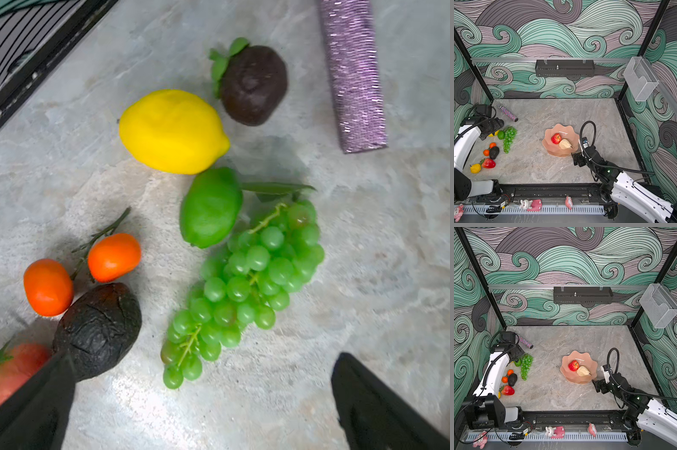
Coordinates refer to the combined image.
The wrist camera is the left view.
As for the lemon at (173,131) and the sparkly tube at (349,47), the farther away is the sparkly tube.
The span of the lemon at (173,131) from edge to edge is seven centimetres.
